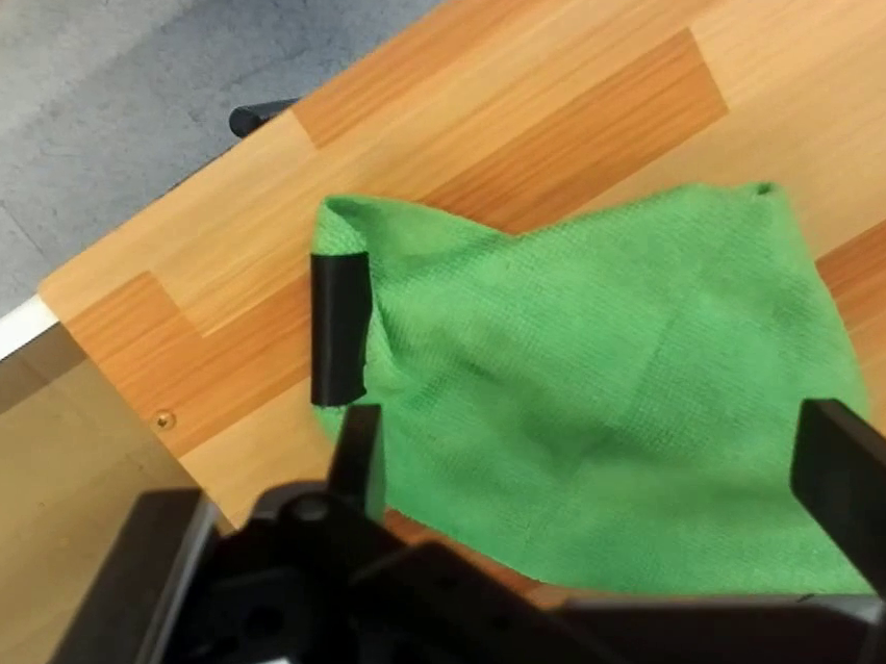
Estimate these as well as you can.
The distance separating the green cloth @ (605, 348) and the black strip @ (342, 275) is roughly 3 inches.
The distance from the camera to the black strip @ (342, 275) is 9 inches.
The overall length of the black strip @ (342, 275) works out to 2 inches.
